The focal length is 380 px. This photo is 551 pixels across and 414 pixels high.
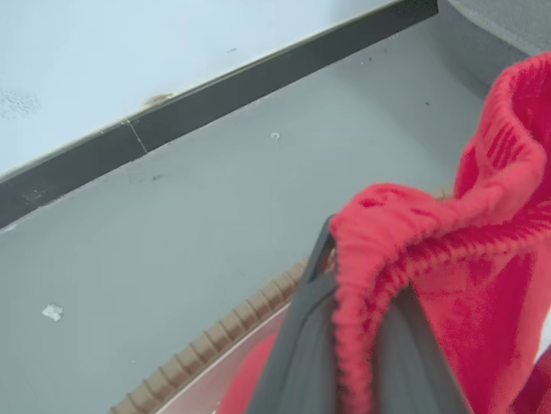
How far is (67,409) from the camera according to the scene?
300mm

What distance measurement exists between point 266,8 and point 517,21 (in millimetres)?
230

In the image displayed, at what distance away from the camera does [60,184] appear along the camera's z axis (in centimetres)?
39.1

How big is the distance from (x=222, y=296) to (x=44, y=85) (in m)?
0.214

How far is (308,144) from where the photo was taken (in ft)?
1.286

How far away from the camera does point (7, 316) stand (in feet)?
1.135

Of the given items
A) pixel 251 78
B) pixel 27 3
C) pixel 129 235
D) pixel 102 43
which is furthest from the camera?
pixel 251 78

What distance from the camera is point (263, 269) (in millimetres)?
328

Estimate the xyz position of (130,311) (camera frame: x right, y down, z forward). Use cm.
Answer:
(-11.0, 8.0, 33.0)

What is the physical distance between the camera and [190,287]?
33.1 cm

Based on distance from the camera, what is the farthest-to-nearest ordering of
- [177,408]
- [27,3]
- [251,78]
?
[251,78] → [27,3] → [177,408]

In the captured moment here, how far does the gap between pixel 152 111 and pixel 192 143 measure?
51 millimetres

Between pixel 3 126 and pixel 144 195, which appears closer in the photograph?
pixel 3 126

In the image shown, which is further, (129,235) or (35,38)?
(129,235)

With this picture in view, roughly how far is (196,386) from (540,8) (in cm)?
32.1

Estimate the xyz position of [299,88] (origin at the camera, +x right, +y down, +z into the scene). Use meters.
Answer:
(0.028, -0.139, 0.439)

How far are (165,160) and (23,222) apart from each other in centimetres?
13.3

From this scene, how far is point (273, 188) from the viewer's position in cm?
36.9

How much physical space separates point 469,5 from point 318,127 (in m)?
0.190

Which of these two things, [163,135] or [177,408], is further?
[163,135]

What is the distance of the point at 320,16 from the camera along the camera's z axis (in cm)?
39.6

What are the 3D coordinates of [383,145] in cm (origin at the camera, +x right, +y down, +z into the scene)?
(11.1, -6.4, 37.8)

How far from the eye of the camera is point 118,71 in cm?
34.1
